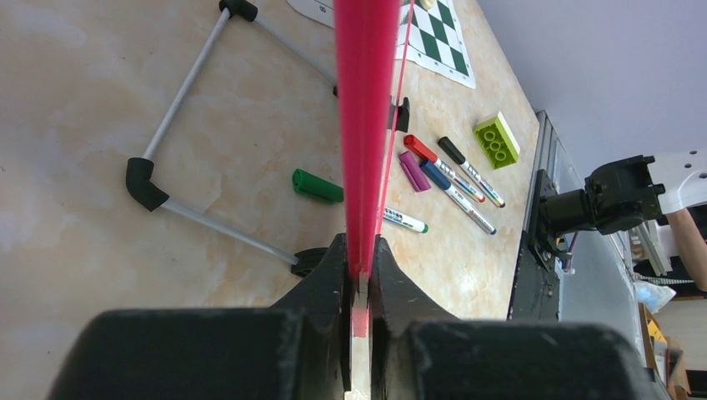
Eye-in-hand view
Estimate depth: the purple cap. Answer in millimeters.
Approx. 336 millimetres.
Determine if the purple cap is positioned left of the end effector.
No.
